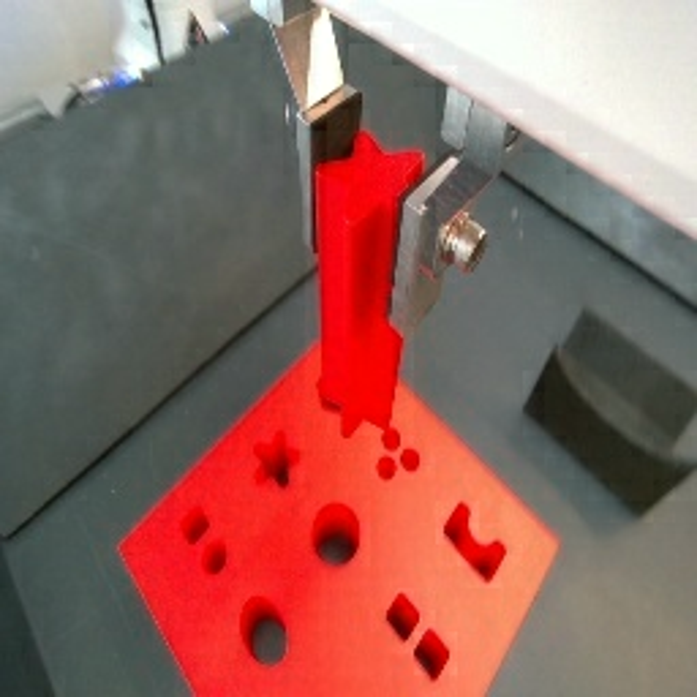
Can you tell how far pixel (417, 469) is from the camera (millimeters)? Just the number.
335

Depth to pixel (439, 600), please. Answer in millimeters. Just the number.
291

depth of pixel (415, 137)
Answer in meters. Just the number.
0.57

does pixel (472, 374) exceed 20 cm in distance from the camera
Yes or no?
yes

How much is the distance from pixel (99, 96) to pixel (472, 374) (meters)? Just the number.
0.40

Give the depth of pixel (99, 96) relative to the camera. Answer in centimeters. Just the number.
38

